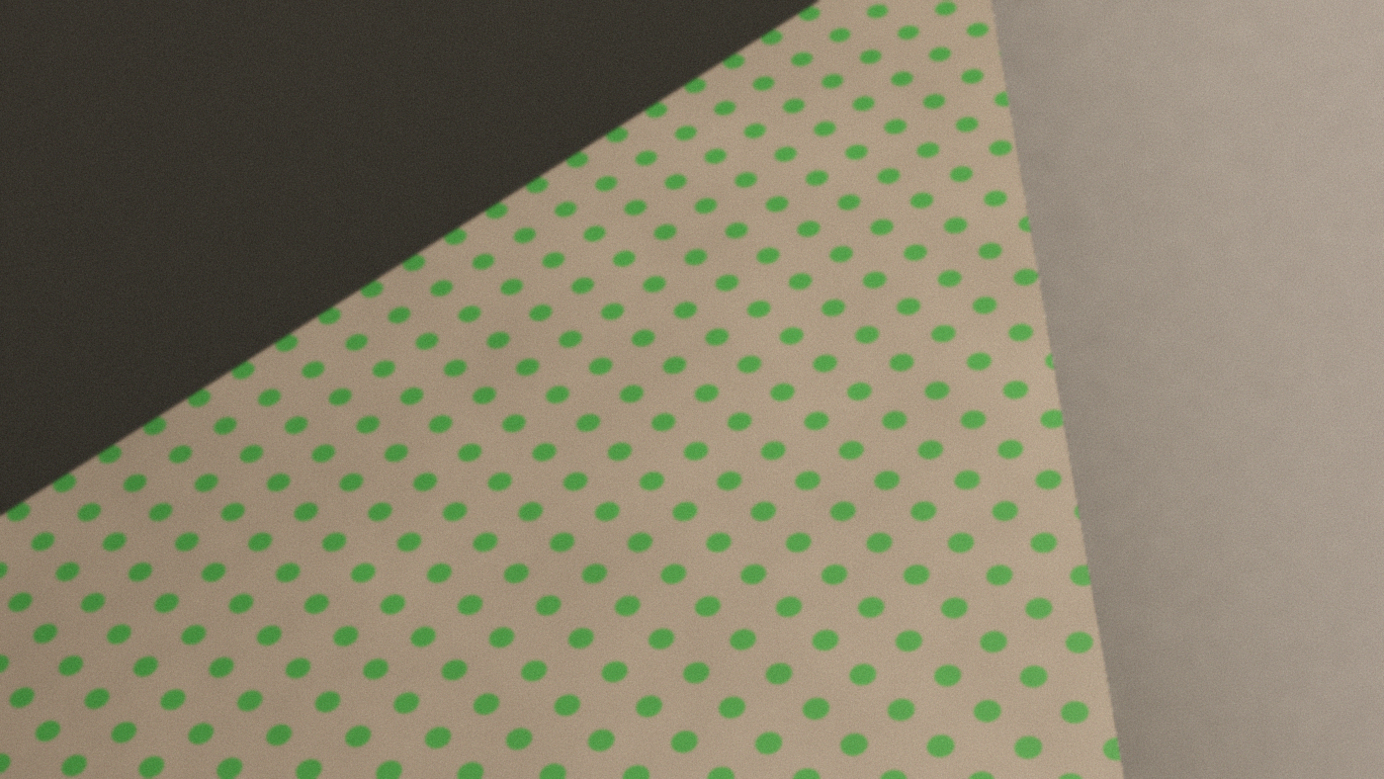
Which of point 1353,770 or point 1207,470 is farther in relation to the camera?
point 1353,770

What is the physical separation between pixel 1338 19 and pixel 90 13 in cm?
73.6

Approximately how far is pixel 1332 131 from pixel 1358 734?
7.7cm

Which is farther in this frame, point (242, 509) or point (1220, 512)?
point (242, 509)

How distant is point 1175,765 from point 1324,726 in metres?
0.022

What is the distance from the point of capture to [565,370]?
1.008 m

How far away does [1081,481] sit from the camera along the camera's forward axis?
29.1cm

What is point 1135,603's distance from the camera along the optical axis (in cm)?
29.4

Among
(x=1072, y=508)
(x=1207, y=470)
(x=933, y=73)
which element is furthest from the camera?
(x=933, y=73)

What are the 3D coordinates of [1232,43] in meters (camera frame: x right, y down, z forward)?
(0.044, -0.028, 0.233)

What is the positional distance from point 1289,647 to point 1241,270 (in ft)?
0.162

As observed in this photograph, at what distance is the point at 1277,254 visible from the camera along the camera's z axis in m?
0.247

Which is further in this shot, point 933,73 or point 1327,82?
point 933,73

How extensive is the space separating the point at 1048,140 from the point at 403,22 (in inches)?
29.97

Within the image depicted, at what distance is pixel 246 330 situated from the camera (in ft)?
3.381

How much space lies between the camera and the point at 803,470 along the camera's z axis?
37.70 inches

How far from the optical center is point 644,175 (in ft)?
3.512

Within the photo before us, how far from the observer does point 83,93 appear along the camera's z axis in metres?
0.932

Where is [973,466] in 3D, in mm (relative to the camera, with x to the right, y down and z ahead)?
(93, 25, 946)

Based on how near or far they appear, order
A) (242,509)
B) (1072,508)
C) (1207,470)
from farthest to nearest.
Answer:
(242,509)
(1072,508)
(1207,470)

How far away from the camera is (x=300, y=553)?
971mm

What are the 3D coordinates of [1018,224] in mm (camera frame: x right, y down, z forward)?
(116, -58, 1019)
